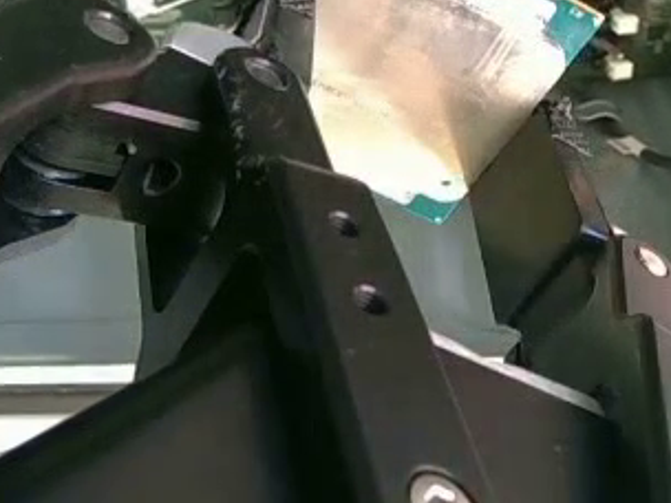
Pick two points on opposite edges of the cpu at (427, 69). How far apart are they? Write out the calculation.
Physical size ≈ 4.1 cm
Opposite edges: (314, 8), (522, 121)
Size in pixels = √((522 − 314)² + (121 − 8)²) = 237 px
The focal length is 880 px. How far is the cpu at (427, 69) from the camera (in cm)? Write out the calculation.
Distance = focal length × physical size ÷ size in pixels = 880 × 4.1 ÷ 237 = 15.2 cm
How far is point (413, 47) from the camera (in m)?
0.142
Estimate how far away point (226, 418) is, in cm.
6.9
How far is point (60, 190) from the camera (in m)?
0.100
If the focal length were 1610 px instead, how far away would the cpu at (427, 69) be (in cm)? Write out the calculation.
Distance = focal length × physical size ÷ size in pixels = 1610 × 4.1 ÷ 237 = 27.9 cm
